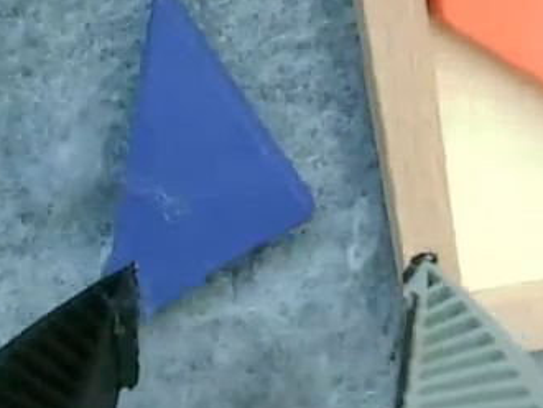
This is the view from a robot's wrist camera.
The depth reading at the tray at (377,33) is 124 millimeters.
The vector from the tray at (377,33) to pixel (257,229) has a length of 39 millimeters.
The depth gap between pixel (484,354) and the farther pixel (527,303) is 41 millimeters.
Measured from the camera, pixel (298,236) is 143 millimeters away.
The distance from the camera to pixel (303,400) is 155 millimeters.
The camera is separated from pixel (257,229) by 132 millimeters.
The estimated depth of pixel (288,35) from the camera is 131 millimeters.
